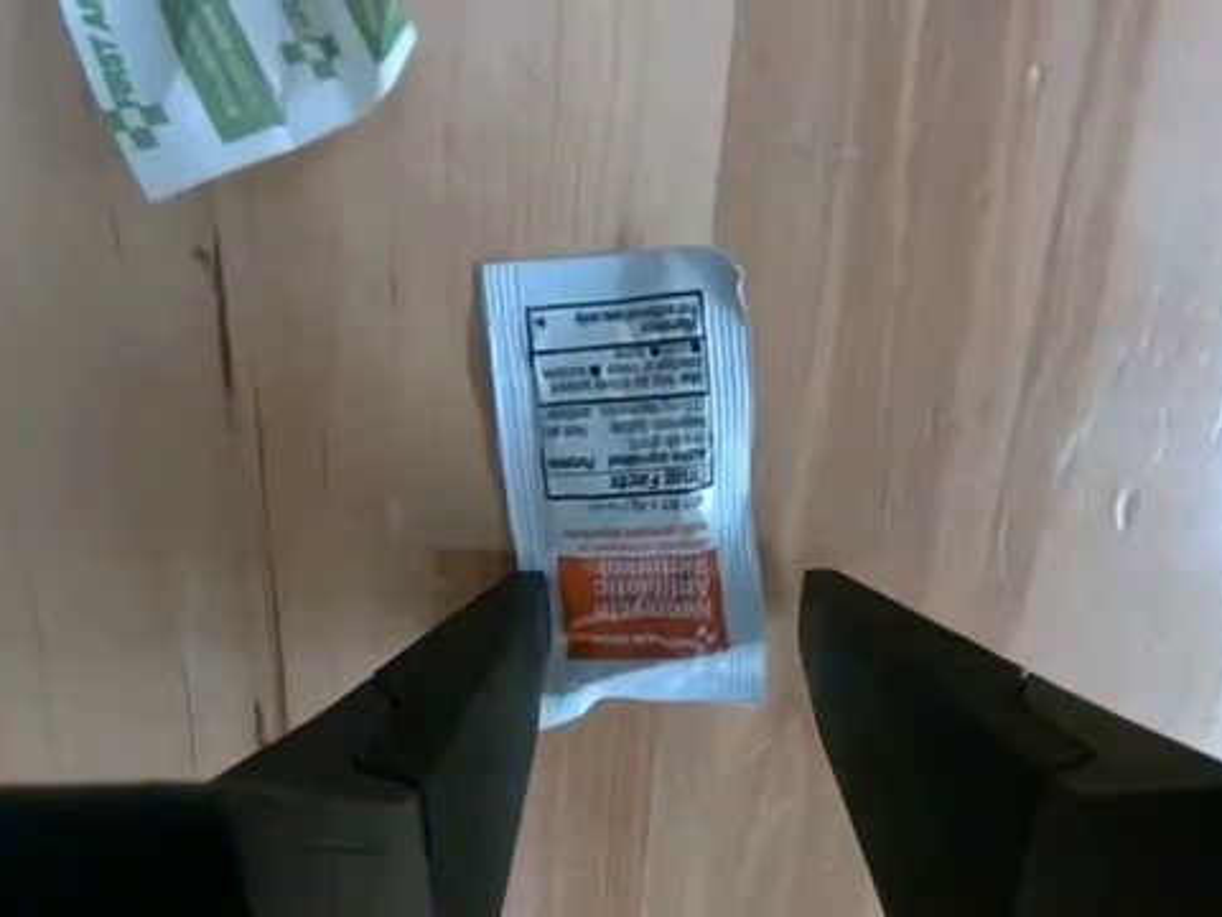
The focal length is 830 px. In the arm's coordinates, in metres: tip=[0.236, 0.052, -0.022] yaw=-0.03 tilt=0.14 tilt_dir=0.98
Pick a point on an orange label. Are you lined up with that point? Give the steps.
Orange label: at (642, 604)
Spot straight below the gripper: (682, 598)
Error right in the picture: about -0.006 m
Error up in the picture: about 0.001 m
Picture right, in the arm's axes = (cos(yaw), sin(yaw)) = (cos(-0.03), sin(-0.03)) = (1.000, -0.030)
Picture up, in the arm's axes = (-sin(yaw), cos(yaw)) = (0.030, 1.000)
Move = error right * picture right + error up * picture up = -0.006 * (1.000, -0.030) + 0.001 * (0.030, 1.000) = (-0.006, 0.001) m
Goal = tip + move = (0.236, 0.052) + (-0.006, 0.001) = (0.230, 0.053) m
Distance to move = sqrt((-0.006)^2 + 0.001^2) = 0.006 m
Lined up (within 0.02 m)? 0.006 < 0.02, so yes
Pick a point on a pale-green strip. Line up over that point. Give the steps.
Pale-green strip: at (232, 62)
Spot straight below the gripper: (682, 598)
Error right in the picture: about -0.048 m
Error up in the picture: about 0.063 m
Picture right, in the arm's axes = (cos(yaw), sin(yaw)) = (cos(-0.03), sin(-0.03)) = (1.000, -0.030)
Picture up, in the arm's axes = (-sin(yaw), cos(yaw)) = (0.030, 1.000)
Move = error right * picture right + error up * picture up = -0.048 * (1.000, -0.030) + 0.063 * (0.030, 1.000) = (-0.046, 0.064) m
Goal = tip + move = (0.236, 0.052) + (-0.046, 0.064) = (0.190, 0.116) m
Distance to move = sqrt((-0.046)^2 + 0.064^2) = 0.079 m
Lined up before moving (within 0.02 m)? 0.079 >= 0.02, so no
